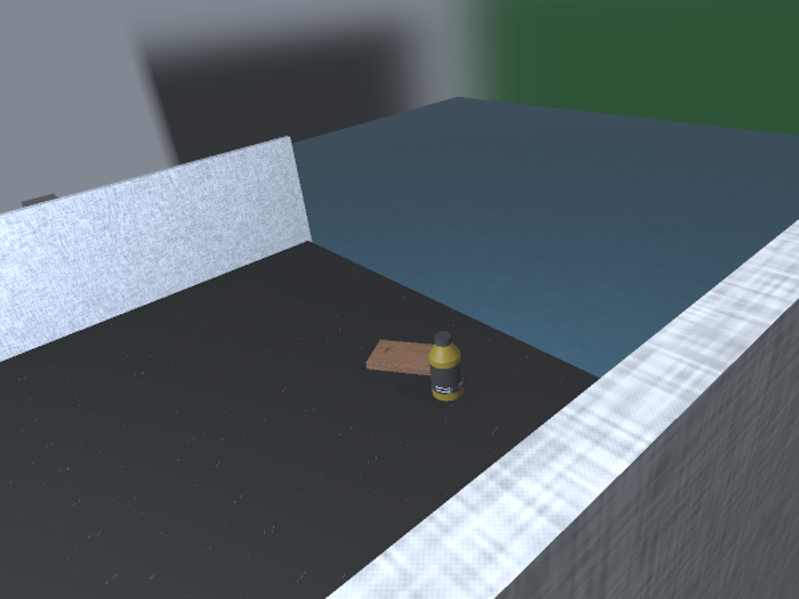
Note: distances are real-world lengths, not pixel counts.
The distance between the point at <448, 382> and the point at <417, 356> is 0.14 m.
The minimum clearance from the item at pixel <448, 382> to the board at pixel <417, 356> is 0.03 m.
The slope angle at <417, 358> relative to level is 0°.
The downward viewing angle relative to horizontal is 29°.
